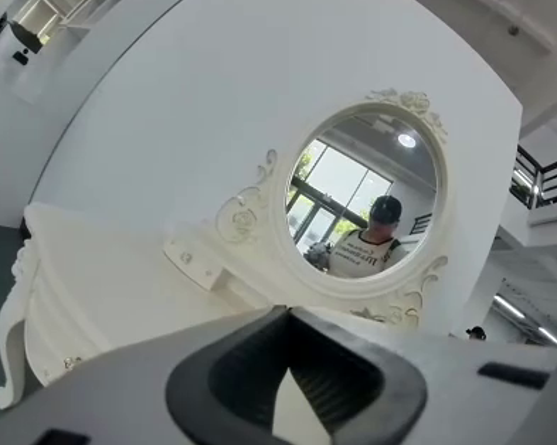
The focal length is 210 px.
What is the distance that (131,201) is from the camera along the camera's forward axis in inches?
28.65

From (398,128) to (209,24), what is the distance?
1.081 meters

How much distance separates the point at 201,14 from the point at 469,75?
140.1 centimetres

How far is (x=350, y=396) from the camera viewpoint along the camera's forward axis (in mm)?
67

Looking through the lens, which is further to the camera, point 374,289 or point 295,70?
point 295,70

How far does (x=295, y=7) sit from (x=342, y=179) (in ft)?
3.031

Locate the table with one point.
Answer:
[105, 301]

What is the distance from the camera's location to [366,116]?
0.640m

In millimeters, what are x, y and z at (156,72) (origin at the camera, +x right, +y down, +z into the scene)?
(-610, -720, 826)

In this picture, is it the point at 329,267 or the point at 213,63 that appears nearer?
the point at 329,267

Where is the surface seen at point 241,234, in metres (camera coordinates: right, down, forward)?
(-0.107, 0.036, 0.618)

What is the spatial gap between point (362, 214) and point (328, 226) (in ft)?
0.360

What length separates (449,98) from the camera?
0.567 m

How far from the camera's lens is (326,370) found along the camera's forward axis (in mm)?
80

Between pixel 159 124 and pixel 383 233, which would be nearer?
pixel 383 233

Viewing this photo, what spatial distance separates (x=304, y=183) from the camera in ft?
2.122

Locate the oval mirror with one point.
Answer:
[369,200]

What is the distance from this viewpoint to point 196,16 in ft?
2.837

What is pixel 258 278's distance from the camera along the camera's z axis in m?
0.591
